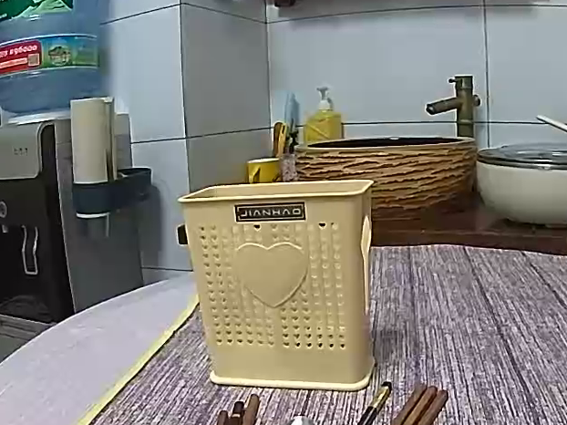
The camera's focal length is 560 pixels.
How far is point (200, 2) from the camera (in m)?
1.14
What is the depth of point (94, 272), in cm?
111.6
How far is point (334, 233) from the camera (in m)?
0.40
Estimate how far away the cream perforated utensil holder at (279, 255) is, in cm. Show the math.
Physical size ≈ 13.4 cm
Edges: (197, 286), (367, 284)
Size in pixels = √((367 − 197)² + (286 − 284)²) = 170 px
Depth = focal length × physical size ÷ size in pixels = 560 × 13.4 ÷ 170 = 44.1 cm
